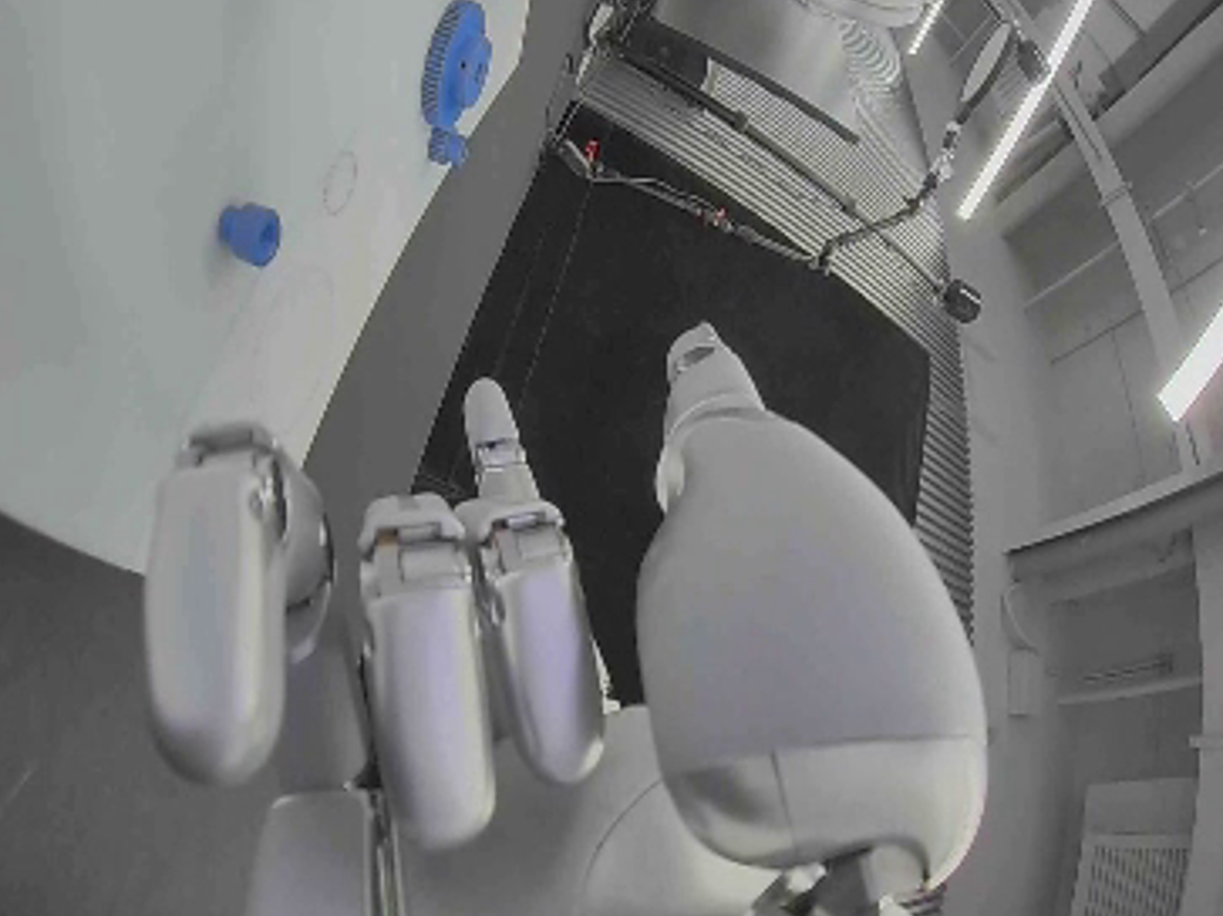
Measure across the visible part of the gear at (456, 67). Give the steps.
True size ≈ 5.9 cm
Edge pixels: (442, 125), (473, 0)
Size in the image = √((473 − 442)² + (125 − 0)²) = 129 px
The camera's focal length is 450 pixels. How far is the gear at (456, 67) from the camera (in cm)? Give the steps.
Depth = focal length × true size / size in the image = 450 × 5.9 / 129 = 20.6 cm
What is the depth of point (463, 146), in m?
0.245
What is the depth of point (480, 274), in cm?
53.7
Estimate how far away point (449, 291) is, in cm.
42.1
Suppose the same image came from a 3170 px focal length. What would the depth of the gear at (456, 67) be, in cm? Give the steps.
Depth = focal length × true size / size in the image = 3170 × 5.9 / 129 = 145.0 cm
